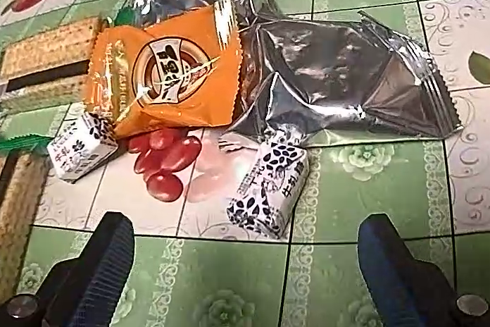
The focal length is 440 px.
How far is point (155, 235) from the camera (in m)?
0.173
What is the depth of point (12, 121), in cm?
25.8
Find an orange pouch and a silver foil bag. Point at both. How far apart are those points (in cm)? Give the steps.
Orange pouch: at (170, 72), depth ≈ 20.8 cm
Silver foil bag: at (319, 82), depth ≈ 17.4 cm
Difference across the image ≈ 6.6 cm
Depth difference = 20.8 − 17.4 = 3.4 cm
Distance = √(difference across the image² + depth difference²) = √(6.6² + 3.4²) = 7.4 cm
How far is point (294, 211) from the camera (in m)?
0.164
